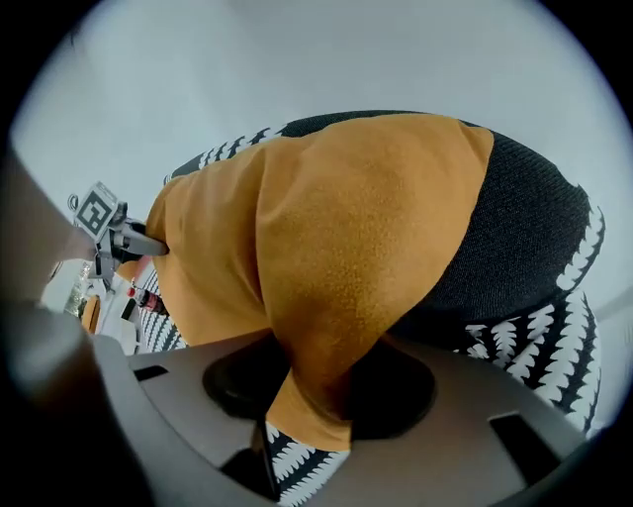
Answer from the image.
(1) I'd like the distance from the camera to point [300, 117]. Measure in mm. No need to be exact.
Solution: ~178 mm
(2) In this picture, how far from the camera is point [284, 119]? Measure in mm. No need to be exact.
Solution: ~191 mm
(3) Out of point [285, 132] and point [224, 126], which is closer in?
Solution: Point [285, 132]
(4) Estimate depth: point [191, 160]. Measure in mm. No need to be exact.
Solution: ~340 mm
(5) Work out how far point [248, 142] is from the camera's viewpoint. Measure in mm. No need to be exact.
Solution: ~211 mm
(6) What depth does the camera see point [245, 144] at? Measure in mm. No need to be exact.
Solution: ~214 mm
